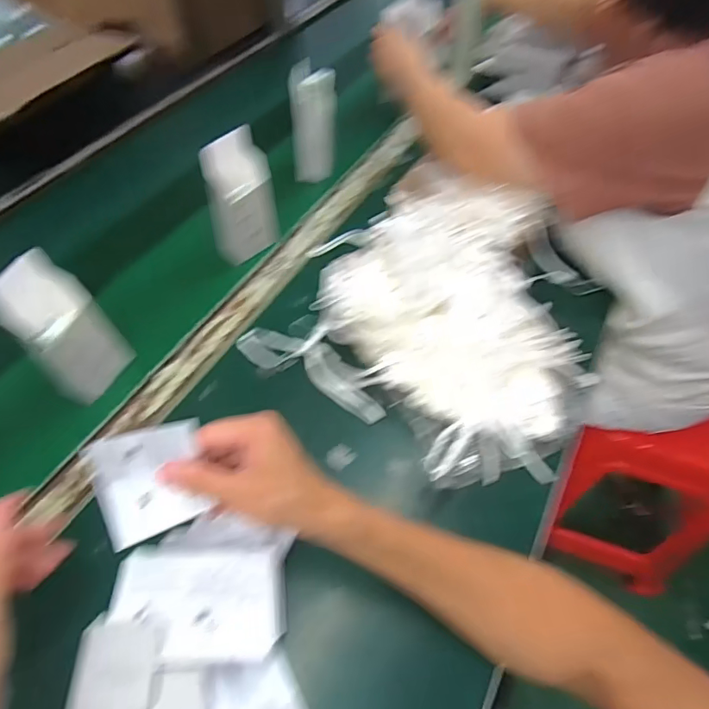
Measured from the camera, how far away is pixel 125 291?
72.7 centimetres

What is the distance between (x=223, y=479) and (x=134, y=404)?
8.86 inches

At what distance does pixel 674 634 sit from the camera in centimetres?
104.4

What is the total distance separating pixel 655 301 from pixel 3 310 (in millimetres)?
700

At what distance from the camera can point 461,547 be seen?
390mm

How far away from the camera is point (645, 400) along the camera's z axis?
70.0 centimetres

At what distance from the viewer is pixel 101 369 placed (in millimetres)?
538

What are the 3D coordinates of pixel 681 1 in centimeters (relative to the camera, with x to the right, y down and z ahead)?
(33.1, -35.7, 49.8)

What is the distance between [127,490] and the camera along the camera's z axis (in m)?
0.365

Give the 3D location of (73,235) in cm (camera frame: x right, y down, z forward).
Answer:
(-43.9, -18.5, 76.8)

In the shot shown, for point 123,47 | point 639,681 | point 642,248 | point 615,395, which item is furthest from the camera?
point 123,47

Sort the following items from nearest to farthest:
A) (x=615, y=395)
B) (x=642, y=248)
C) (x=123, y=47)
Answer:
(x=642, y=248) → (x=615, y=395) → (x=123, y=47)

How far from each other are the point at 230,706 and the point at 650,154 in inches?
25.15

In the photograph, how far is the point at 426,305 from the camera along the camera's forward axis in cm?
52.3

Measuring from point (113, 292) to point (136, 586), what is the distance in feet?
1.527

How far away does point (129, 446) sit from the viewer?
356 mm

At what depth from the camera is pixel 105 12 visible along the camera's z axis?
34.15 inches

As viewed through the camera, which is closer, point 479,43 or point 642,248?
point 642,248

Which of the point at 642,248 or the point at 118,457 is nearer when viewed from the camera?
the point at 118,457

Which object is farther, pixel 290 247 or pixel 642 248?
pixel 290 247

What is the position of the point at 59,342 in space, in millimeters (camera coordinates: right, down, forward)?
(-292, -12, 487)

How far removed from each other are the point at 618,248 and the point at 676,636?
93.1cm

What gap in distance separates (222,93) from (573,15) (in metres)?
0.688
